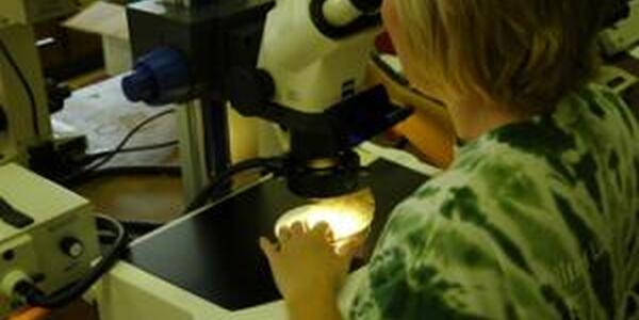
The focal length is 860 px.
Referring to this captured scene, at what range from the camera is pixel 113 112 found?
193 cm

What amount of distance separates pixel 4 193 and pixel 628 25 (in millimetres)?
1532

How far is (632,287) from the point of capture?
0.82 metres

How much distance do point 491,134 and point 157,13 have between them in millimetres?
476

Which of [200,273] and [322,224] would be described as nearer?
[322,224]

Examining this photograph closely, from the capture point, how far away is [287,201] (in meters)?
1.29

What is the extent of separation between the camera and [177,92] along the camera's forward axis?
1.00 meters

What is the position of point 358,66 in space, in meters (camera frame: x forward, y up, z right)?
(0.93, 0.10, 0.04)

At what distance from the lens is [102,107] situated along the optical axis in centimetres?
196

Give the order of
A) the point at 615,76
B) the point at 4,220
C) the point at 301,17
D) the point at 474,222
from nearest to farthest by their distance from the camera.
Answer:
the point at 474,222 < the point at 301,17 < the point at 4,220 < the point at 615,76

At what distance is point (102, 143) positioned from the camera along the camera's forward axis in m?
1.80

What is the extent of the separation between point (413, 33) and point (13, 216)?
2.16 feet

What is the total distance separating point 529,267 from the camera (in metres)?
0.64

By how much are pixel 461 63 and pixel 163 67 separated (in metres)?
0.41

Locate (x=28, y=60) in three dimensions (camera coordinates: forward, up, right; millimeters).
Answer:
(1499, 173, -506)

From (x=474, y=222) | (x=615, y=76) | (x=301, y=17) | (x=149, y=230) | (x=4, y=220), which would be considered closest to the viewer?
(x=474, y=222)

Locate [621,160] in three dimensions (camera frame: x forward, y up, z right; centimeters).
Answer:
(73, 0, 26)

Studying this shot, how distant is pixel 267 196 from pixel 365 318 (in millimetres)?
626

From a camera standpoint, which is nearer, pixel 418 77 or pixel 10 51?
pixel 418 77

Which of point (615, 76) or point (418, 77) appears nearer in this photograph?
point (418, 77)

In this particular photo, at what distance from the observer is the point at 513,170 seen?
0.66 meters

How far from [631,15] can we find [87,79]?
4.79 ft

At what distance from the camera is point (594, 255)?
2.26 feet
